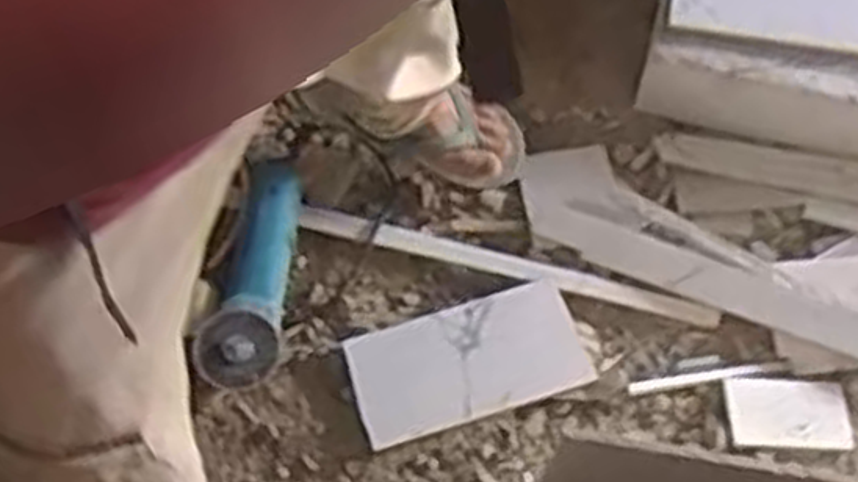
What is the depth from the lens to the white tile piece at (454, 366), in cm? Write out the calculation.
Edge pixels: (354, 399), (576, 327)
Actual size across the view ≈ 25.2 cm
Apparent size = √((576 − 354)² + (399 − 327)²) = 233 px
Focal length ≈ 1200 px
Distance from the camera = focal length × actual size / apparent size = 1200 × 25.2 / 233 = 129.8 cm
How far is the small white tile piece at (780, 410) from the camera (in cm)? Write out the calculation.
Edge pixels: (725, 412), (849, 414)
Actual size across the view ≈ 13.2 cm
Apparent size = √((849 − 725)² + (414 − 412)²) = 124 px
Distance from the camera = focal length × actual size / apparent size = 1200 × 13.2 / 124 = 127.7 cm
